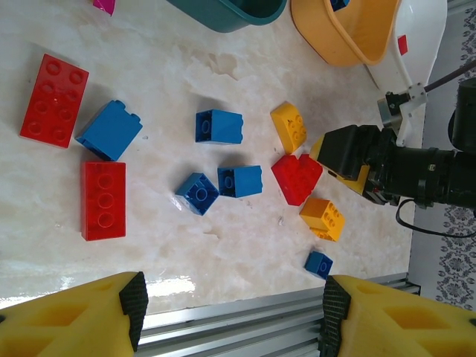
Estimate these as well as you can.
(1) After rotating the picture a whole turn, is the blue square brick @ <198, 193> on the left or right of the yellow brick @ <286, 117>? Format: JSON
Solution: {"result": "left"}
(2) After a left-right flip of the picture, where would the blue square brick @ <198, 193> sit relative to the yellow brick @ <286, 117>: left or right? Format: JSON
Solution: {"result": "right"}
